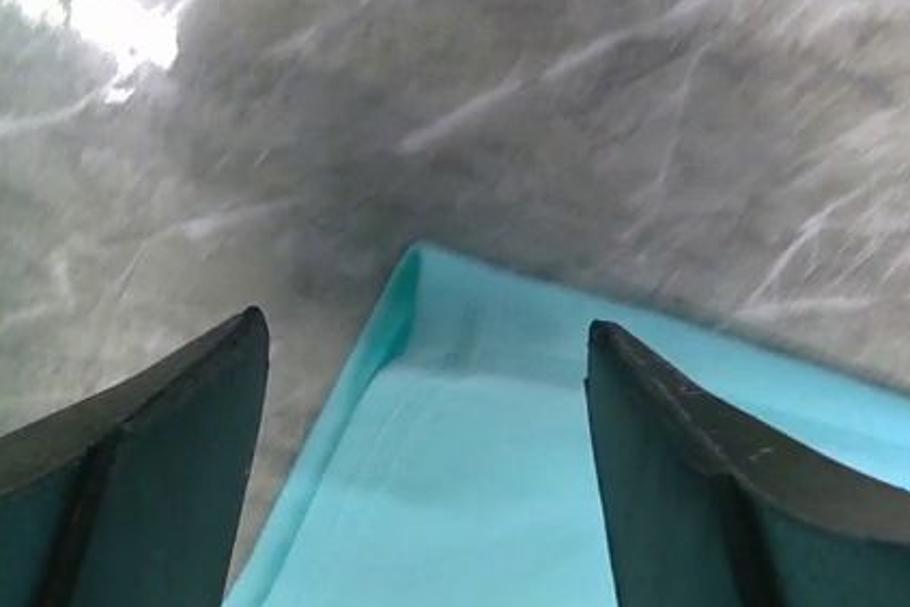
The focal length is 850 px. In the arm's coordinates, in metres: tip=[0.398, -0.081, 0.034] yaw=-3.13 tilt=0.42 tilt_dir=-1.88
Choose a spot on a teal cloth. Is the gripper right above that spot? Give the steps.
Teal cloth: at (420, 599)
Going straight down, the gripper lands at: (413, 276)
Gap right in the picture ≈ 0.000 m
Gap up in the picture ≈ -0.101 m
Picture right, in the arm's axes = (cos(yaw), sin(yaw)) = (cos(-3.13), sin(-3.13)) = (-1.000, -0.012)
Picture up, in the arm's axes = (-sin(yaw), cos(yaw)) = (0.012, -1.000)
Move = gap right × picture right + gap up × picture up = 0.000 × (-1.000, -0.012) + (-0.101) × (0.012, -1.000) = (-0.001, 0.101) m
New position = tip + move = (0.398, -0.081) + (-0.001, 0.101) = (0.397, 0.020) m
Distance to move = √((-0.001)² + 0.101²) = 0.101 m
Lined up (within 0.02 m)? 0.101 ≥ 0.02, so no
